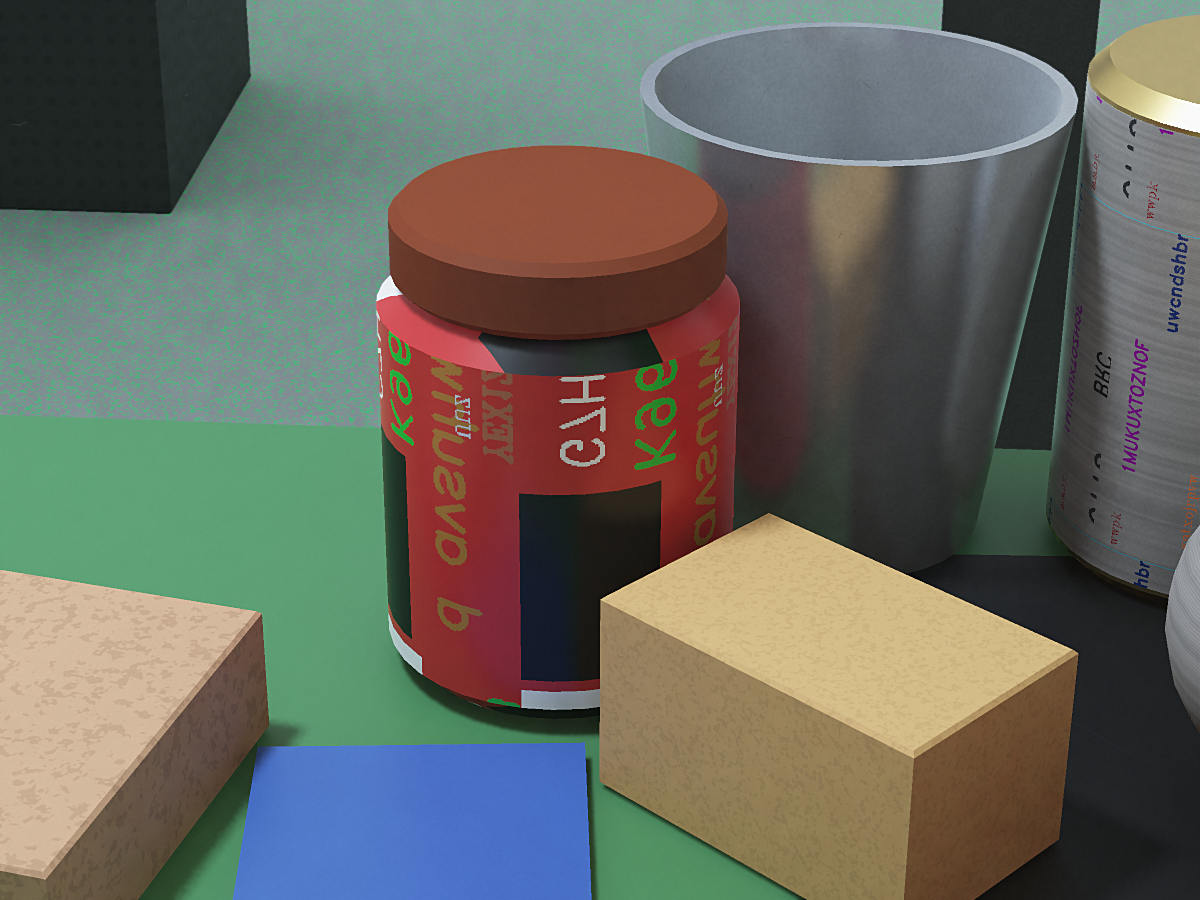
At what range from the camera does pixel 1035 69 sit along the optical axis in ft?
1.777

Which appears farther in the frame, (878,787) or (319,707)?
(319,707)

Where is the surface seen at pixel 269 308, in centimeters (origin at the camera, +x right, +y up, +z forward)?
(-33.4, 14.3, 256.4)

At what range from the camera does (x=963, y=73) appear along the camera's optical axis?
559mm

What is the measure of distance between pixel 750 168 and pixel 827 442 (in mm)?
64

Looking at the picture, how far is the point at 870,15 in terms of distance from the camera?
3443 mm

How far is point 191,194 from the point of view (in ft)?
9.328

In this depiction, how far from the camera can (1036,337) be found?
196.9 centimetres

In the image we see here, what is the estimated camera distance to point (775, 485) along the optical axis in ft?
1.757

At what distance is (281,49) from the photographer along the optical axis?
3.302 meters

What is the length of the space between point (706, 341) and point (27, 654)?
0.452 ft

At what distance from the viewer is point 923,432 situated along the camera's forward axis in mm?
526

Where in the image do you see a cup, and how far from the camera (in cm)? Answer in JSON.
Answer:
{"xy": [869, 261], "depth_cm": 50.0}

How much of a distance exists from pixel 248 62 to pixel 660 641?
281.1cm

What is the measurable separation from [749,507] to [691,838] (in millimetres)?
101

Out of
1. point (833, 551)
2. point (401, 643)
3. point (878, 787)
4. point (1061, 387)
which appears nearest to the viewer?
point (878, 787)

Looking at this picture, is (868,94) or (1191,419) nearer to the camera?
(1191,419)

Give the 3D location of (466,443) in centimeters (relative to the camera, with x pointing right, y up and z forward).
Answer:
(-2.5, 0.1, 46.7)
